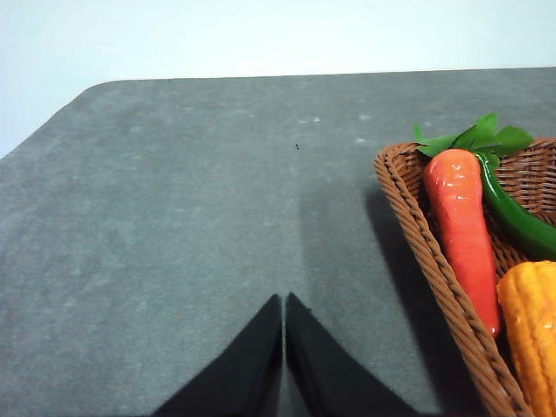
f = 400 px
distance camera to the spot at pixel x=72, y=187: 42 centimeters
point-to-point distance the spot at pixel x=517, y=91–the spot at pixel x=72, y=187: 64 centimeters
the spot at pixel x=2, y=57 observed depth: 69 centimeters
